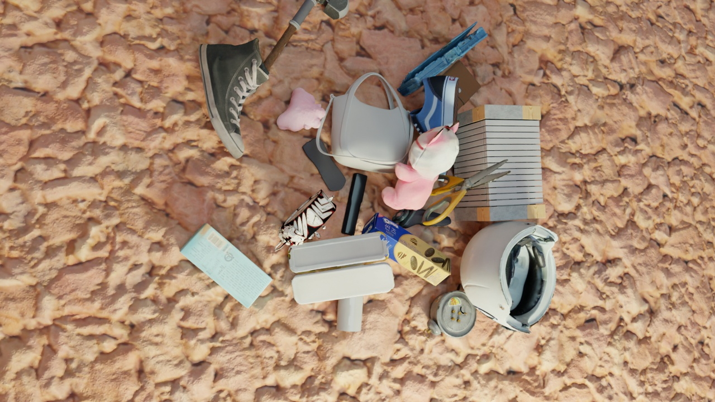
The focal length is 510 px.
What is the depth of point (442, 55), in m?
1.154
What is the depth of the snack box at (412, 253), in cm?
111.6
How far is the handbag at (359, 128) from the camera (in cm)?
110.8
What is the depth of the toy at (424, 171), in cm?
107.0
